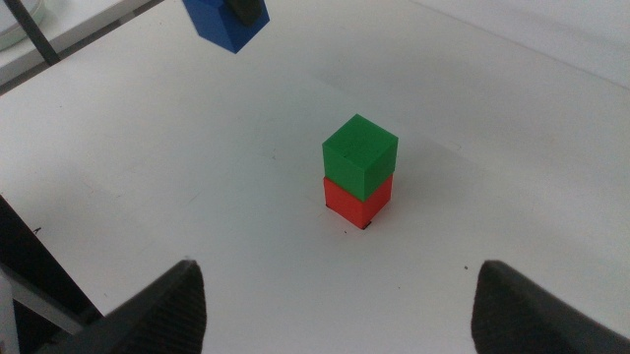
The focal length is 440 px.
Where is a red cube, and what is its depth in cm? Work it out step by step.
Pixel: (356, 203)
Edge pixels: (326, 203), (388, 201)
Span in pixels = √((388 − 326)² + (203 − 201)²) = 62 px
Physical span ≈ 6.6 cm
Distance = focal length × physical span / span in pixels = 440 × 6.6 / 62 = 46.8 cm
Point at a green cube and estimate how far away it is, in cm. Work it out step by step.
Pixel: (359, 152)
Edge pixels: (339, 185), (379, 127)
Span in pixels = √((379 − 339)² + (185 − 127)²) = 70 px
Physical span ≈ 6.8 cm
Distance = focal length × physical span / span in pixels = 440 × 6.8 / 70 = 42.7 cm
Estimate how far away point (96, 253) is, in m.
0.478
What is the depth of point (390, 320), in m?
0.410
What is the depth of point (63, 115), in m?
0.606
